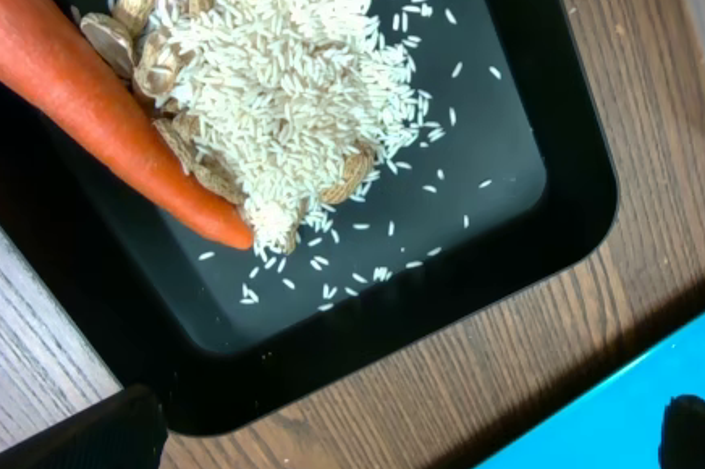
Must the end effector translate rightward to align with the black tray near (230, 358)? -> nope
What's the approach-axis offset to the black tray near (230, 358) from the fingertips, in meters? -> 0.103 m
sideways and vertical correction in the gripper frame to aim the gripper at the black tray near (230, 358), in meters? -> 0.077 m to the left, 0.073 m down
